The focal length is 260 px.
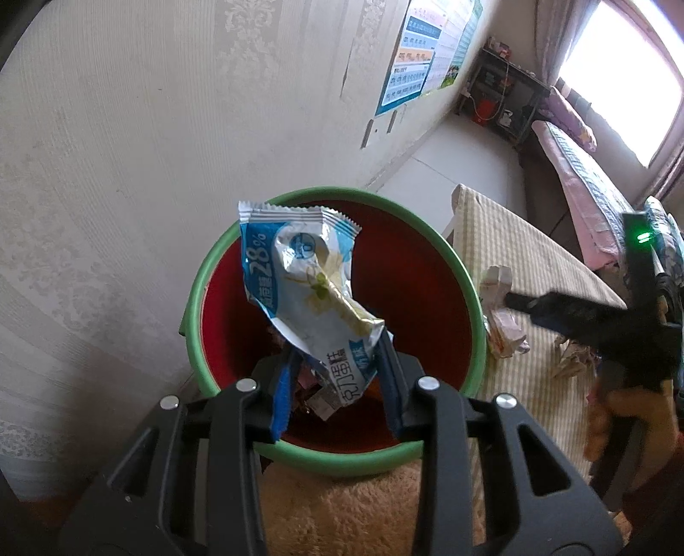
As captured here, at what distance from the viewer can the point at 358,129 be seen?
1.794 ft

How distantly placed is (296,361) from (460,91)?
8.089 ft

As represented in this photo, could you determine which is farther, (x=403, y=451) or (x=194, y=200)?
(x=194, y=200)

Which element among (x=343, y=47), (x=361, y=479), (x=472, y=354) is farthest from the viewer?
(x=343, y=47)

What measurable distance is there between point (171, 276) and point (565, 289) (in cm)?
56.8

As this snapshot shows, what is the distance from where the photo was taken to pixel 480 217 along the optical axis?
0.330 meters

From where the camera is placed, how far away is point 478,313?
203 mm

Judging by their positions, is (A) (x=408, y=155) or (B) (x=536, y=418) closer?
(B) (x=536, y=418)

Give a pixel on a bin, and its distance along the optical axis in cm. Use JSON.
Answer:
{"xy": [195, 295], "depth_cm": 17.6}

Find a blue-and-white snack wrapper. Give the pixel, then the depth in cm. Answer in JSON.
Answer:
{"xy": [299, 274], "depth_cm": 10.3}

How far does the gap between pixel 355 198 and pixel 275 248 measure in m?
0.174

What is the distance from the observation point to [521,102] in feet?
5.455

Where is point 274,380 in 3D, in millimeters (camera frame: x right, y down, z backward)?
(-23, 38, -82)

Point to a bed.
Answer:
[577, 171]

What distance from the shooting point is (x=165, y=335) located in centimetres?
32.5

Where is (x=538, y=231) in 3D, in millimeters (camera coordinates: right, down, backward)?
(339, -65, -357)

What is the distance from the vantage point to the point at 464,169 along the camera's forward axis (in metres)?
1.320

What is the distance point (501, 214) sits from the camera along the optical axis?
35.3 cm

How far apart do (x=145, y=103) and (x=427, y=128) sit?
4.714 feet

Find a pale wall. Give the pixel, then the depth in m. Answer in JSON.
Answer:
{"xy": [128, 171], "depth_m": 0.162}

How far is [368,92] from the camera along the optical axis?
0.463 m
